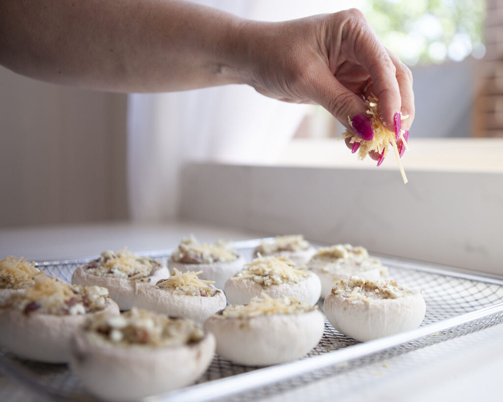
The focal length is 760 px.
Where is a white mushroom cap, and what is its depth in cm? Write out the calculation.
Pixel: (266, 337)
Endpoints: (217, 340), (321, 333)
Size in the image = √((321 - 217)² + (340 - 333)²) = 104 px
Physical size ≈ 4.7 cm
Depth = focal length × physical size / size in the image = 760 × 4.7 / 104 = 34.3 cm
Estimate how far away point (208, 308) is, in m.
0.398
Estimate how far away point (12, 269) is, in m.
0.399
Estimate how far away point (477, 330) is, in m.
0.381
